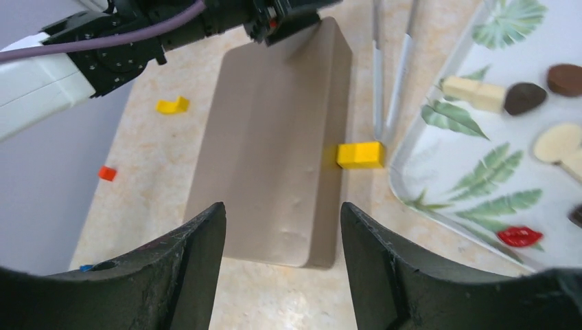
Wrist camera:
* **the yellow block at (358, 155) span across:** 2.9 cm
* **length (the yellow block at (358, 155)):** 5.5 cm
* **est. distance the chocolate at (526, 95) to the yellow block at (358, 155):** 17.0 cm
